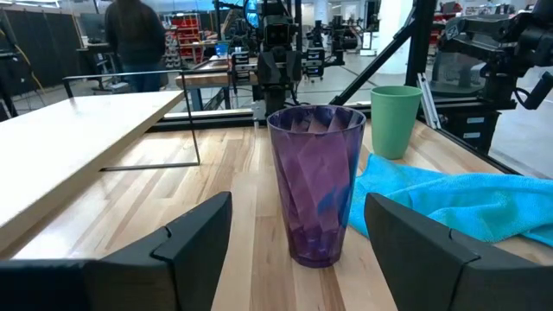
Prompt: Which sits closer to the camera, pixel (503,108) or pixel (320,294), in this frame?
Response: pixel (320,294)

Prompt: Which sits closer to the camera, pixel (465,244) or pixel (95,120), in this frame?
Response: pixel (465,244)

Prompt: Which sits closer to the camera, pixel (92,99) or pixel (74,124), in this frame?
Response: pixel (74,124)

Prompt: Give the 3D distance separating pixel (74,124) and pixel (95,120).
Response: approximately 2.1cm

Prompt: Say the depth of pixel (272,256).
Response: approximately 31.8cm

